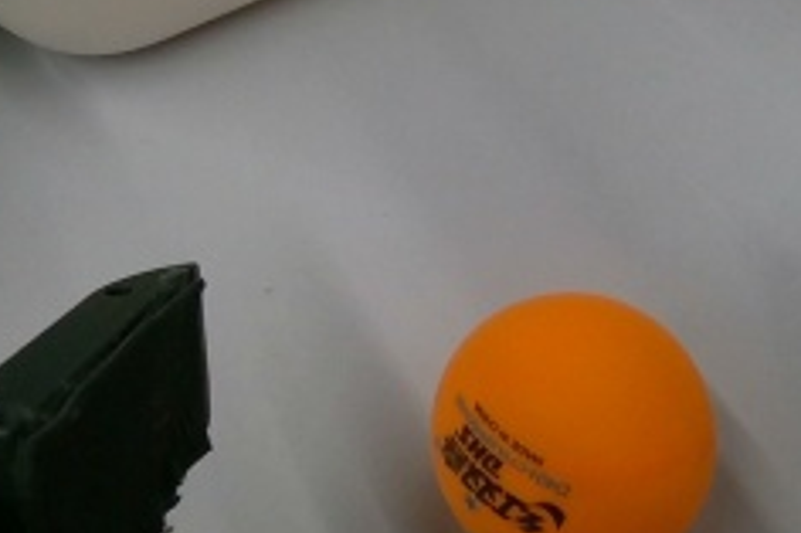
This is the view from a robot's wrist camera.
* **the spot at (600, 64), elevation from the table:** 0in
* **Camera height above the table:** 5in
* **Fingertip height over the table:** 1in
